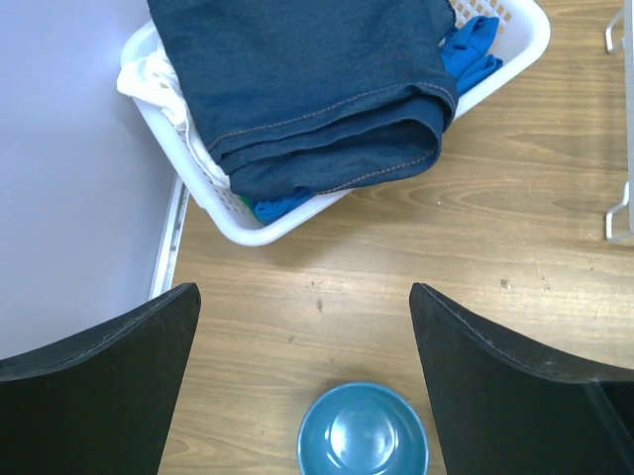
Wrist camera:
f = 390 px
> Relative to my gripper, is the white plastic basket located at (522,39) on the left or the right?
Right.
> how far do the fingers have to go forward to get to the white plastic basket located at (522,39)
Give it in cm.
28.8 cm.
